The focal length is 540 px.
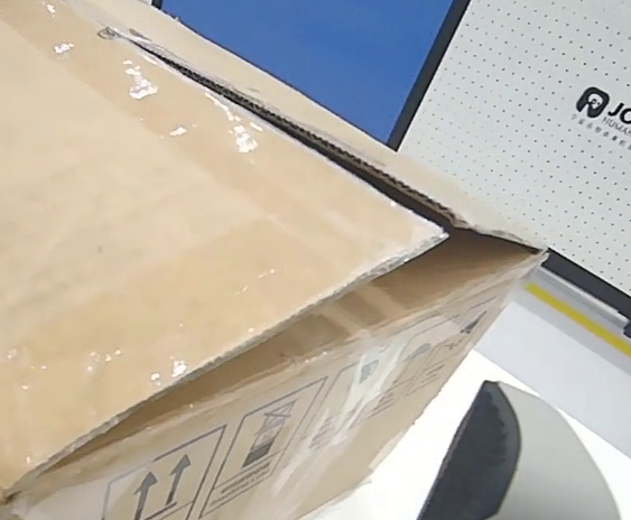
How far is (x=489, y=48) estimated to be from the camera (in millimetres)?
2319

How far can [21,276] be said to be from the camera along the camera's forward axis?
10.4 centimetres

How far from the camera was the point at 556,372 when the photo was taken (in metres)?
1.841

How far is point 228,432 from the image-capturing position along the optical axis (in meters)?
0.118

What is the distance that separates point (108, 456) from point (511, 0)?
2.462 meters

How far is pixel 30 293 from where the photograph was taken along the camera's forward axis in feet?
0.331

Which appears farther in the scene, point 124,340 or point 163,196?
point 163,196

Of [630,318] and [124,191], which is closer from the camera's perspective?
[124,191]

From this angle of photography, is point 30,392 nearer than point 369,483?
Yes

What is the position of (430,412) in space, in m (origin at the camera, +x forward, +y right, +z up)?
(0.401, 0.082, -0.116)

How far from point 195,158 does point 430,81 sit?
2.447m

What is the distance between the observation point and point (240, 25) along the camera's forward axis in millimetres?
2783

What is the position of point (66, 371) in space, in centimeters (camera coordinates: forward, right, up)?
(9.0, -4.5, -2.1)

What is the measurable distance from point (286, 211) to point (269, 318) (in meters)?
0.036

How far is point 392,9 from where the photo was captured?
2.444 m

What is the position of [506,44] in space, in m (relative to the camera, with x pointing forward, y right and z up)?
(2.291, 0.685, 0.771)

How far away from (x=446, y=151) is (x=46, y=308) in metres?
2.510

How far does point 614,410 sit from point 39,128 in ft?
6.589

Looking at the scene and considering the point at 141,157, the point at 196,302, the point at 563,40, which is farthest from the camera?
the point at 563,40

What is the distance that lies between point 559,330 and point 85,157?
2173 mm

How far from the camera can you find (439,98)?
2.460 meters

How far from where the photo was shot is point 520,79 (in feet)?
7.536

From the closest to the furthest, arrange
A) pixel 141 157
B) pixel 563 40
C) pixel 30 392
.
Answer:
pixel 30 392 < pixel 141 157 < pixel 563 40
